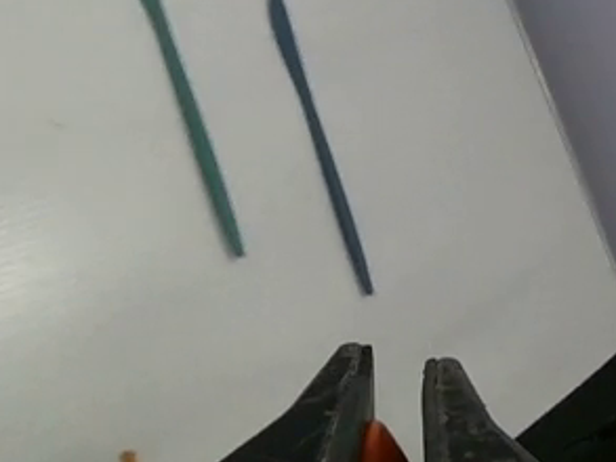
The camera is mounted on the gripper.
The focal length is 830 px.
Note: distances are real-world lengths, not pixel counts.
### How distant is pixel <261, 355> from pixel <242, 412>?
3.0 cm

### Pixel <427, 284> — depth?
50.3 cm

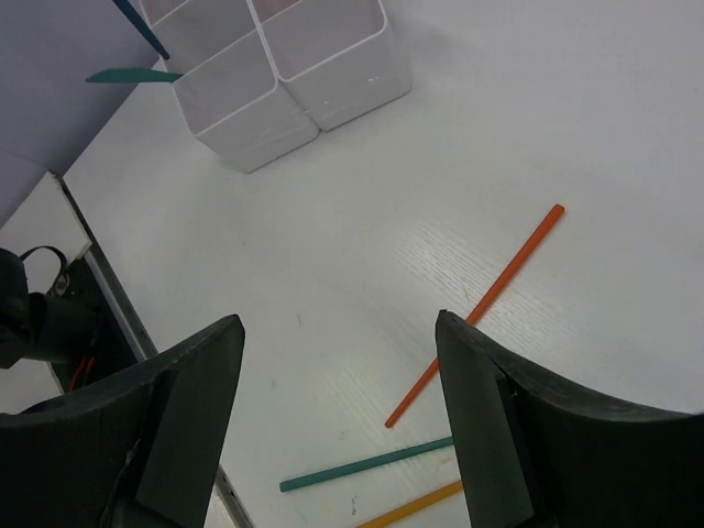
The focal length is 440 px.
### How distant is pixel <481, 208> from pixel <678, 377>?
15.5 cm

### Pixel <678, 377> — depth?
23.3 cm

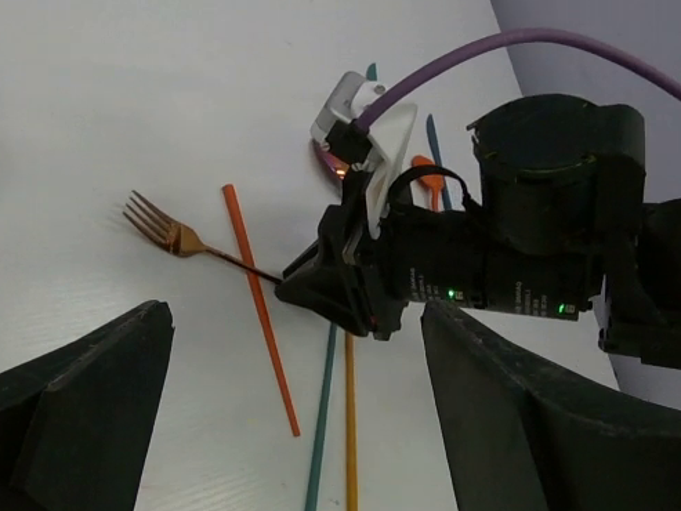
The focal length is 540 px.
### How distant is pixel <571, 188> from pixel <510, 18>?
77.3 cm

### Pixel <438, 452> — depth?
47.6 cm

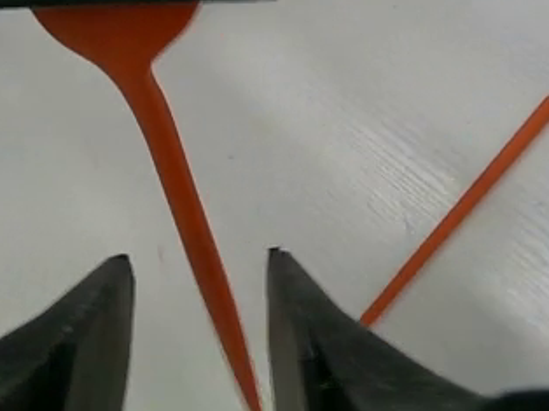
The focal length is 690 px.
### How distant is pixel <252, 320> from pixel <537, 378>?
12.8 cm

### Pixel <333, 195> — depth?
34.1 cm

